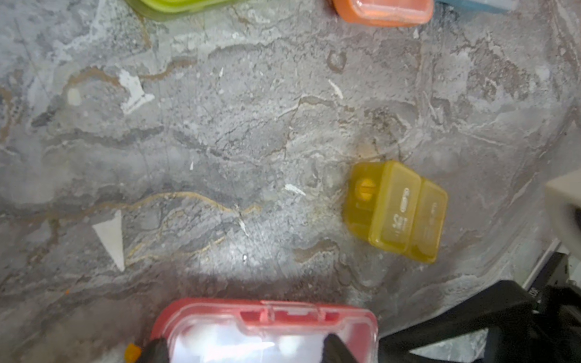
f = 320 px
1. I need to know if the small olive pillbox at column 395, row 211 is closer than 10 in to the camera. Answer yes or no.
Yes
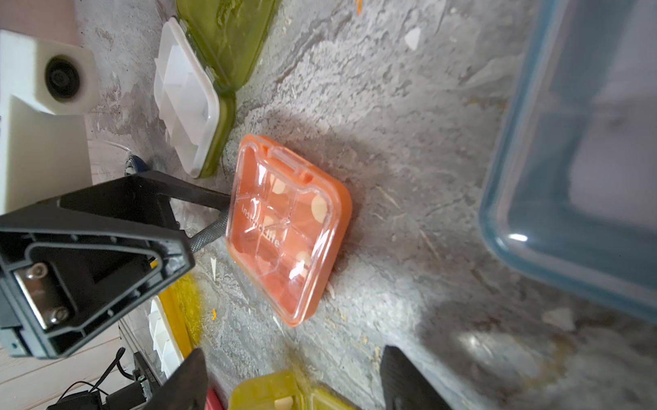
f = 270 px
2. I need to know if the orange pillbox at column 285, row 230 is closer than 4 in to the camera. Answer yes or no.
No
